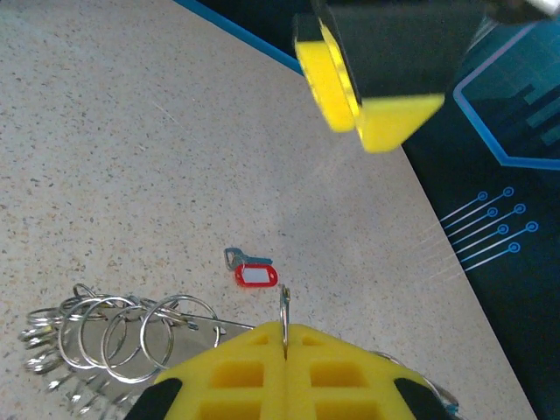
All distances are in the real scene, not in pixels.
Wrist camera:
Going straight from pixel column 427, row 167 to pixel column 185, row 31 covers 54.8 centimetres.
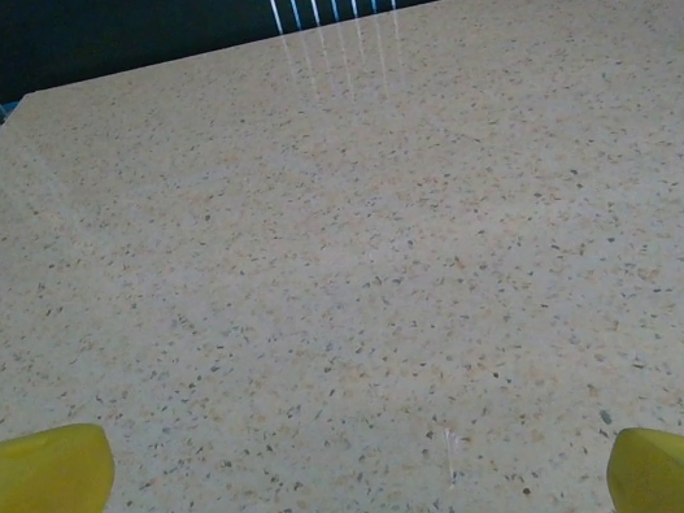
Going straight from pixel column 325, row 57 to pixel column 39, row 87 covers 31.2 centimetres.
